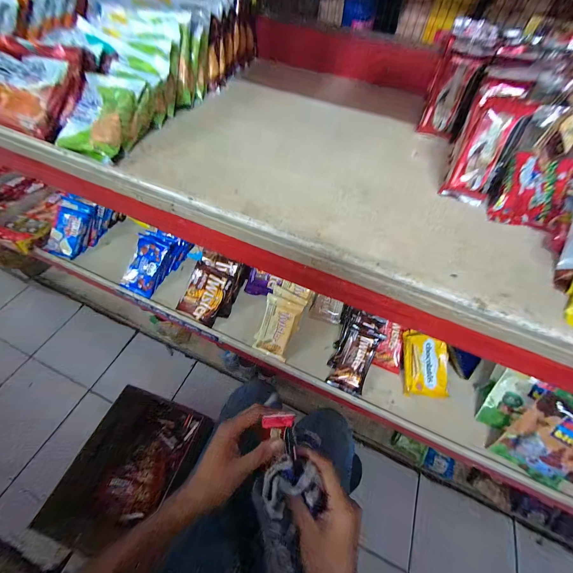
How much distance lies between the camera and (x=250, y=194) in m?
0.267

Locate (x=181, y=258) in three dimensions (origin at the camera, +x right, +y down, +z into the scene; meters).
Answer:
(-0.287, -0.078, 0.696)

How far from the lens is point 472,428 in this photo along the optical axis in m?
0.503

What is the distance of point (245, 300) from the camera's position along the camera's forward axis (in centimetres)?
64.6

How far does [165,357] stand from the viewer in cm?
137.4

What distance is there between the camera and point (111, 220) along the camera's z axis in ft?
2.454

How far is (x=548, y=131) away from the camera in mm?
243

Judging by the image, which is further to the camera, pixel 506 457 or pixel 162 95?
pixel 506 457

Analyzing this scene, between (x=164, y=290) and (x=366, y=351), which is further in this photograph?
(x=164, y=290)

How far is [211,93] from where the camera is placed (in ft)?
1.244

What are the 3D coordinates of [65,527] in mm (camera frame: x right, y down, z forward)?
(-541, 590, 622)

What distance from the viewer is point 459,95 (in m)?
0.298

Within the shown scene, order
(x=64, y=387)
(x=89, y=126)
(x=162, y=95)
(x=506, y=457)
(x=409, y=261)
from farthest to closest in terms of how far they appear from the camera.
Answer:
(x=64, y=387)
(x=506, y=457)
(x=162, y=95)
(x=89, y=126)
(x=409, y=261)

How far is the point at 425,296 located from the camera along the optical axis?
0.204 meters

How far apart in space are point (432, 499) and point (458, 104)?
106.1 centimetres

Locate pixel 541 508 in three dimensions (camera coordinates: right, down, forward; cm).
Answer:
(75.6, 65.9, 75.4)

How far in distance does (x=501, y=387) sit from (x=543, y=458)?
11.8 cm

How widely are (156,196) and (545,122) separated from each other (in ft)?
1.258

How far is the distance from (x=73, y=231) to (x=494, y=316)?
88.1cm

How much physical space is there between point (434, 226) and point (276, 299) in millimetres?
341

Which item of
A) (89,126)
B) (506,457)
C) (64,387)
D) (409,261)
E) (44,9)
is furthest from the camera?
(64,387)

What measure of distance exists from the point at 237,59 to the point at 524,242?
48.1 cm

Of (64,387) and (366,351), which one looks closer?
(366,351)
